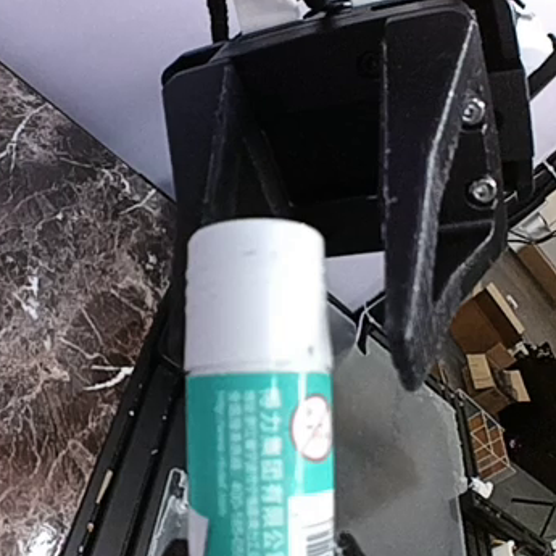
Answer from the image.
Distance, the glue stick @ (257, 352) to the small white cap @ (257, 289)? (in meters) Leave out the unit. 0.009
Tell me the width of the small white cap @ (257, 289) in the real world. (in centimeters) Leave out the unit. 2.1
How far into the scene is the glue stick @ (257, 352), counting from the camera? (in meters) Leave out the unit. 0.079
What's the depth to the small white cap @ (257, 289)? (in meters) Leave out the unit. 0.081
